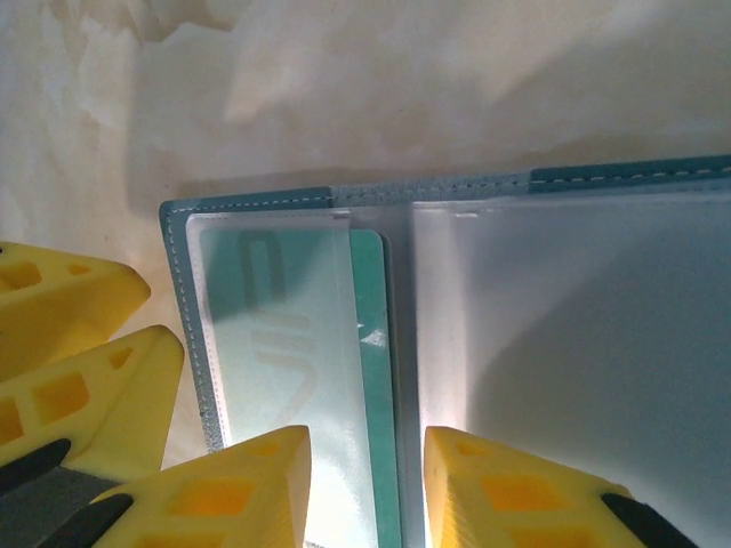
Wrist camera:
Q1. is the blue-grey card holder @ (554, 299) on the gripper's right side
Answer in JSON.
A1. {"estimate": true}

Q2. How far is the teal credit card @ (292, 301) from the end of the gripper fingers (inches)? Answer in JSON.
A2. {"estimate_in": 1.6}

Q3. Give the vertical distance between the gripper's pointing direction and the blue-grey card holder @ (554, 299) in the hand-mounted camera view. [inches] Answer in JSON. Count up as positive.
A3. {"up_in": 1.3}

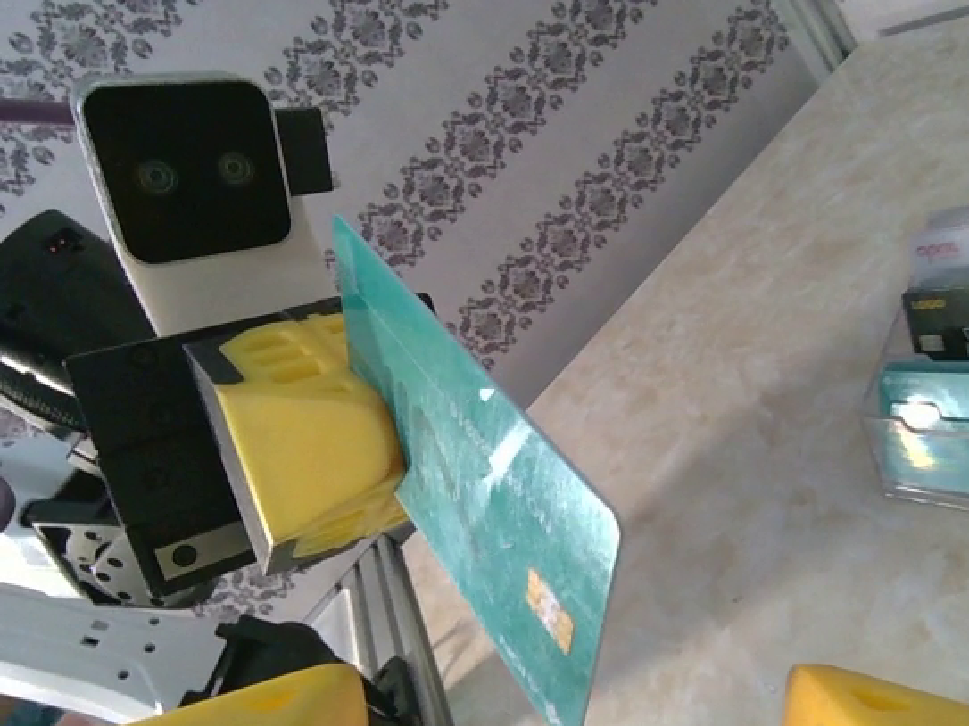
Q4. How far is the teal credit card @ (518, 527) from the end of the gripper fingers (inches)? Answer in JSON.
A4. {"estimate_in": 1.0}

